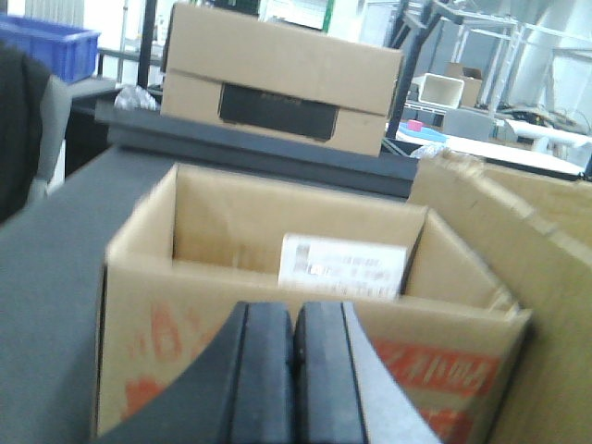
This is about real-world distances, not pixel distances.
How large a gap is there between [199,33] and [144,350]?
816 millimetres

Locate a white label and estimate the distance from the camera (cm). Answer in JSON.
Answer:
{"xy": [342, 267], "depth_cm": 34.4}

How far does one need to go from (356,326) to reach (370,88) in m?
0.92

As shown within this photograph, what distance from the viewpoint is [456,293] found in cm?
30.5

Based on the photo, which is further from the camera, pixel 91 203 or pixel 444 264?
pixel 91 203

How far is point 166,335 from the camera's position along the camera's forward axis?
220mm

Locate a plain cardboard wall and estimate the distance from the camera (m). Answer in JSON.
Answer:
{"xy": [545, 277], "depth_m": 0.236}

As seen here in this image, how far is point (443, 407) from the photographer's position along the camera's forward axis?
24.7 centimetres

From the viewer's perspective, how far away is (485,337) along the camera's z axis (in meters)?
0.23

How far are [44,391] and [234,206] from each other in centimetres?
18.8

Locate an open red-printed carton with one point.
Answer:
(184, 362)

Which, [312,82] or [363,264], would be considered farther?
[312,82]

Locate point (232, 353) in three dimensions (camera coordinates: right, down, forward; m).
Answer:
(-0.010, 0.028, 0.083)

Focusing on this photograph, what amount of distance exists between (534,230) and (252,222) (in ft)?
0.64

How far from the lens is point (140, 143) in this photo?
0.90 meters

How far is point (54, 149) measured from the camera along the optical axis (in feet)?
3.46

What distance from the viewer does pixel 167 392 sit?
72 millimetres

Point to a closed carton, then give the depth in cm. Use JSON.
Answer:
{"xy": [277, 83], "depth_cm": 94.1}

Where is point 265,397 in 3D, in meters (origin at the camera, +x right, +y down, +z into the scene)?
(-0.003, 0.031, 0.072)

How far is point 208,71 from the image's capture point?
0.94 metres

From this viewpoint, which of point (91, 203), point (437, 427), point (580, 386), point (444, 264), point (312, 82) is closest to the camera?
point (580, 386)
